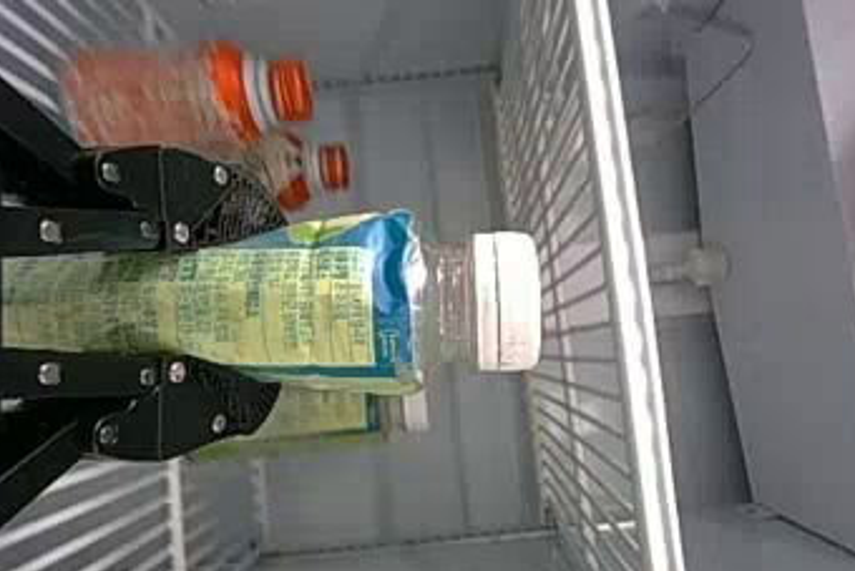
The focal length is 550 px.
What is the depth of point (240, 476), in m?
0.542
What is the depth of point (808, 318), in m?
0.409
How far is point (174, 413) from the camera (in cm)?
13.1
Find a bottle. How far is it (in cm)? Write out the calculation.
Position in the image: (199, 96)
Edge pixels: (66, 106), (309, 88)
Apparent size = sqrt((309 - 66)^2 + (106 - 88)^2) = 244 px
True size ≈ 13.0 cm
Distance from the camera = focal length * true size / apparent size = 550 * 13.0 / 244 = 29.3 cm
